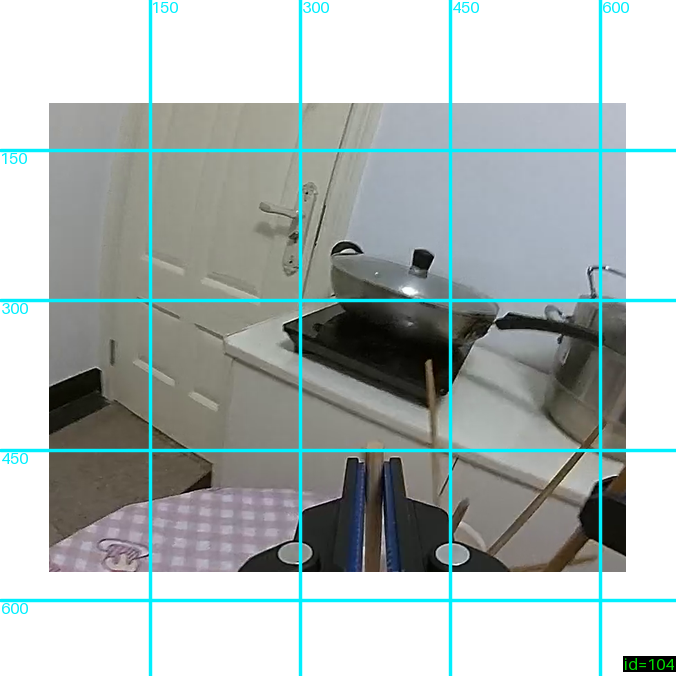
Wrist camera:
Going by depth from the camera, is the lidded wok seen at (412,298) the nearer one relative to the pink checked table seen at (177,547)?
no

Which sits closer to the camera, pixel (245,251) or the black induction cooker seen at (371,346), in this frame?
the black induction cooker seen at (371,346)

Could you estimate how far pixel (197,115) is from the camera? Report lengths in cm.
119.0 cm

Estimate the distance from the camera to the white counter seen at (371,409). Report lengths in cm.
59.2 cm

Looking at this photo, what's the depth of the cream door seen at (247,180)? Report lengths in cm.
116.3 cm

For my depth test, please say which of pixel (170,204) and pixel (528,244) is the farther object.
pixel (170,204)

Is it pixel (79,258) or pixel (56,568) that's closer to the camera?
pixel (56,568)

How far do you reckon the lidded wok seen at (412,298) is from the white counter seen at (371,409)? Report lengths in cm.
17.6 cm

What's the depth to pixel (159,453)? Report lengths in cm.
147.1 cm

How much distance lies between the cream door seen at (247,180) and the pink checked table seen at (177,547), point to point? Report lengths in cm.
103.9 cm

